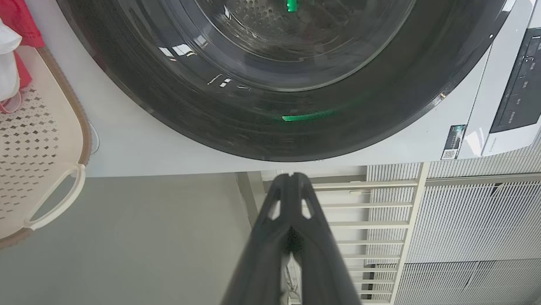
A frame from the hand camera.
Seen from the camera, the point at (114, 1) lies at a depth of 35cm.
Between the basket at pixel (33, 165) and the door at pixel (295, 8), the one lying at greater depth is the basket.
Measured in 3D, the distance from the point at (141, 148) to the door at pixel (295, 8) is 33cm.
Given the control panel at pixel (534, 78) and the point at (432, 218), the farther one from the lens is the point at (432, 218).
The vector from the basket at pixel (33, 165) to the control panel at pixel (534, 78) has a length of 84cm.
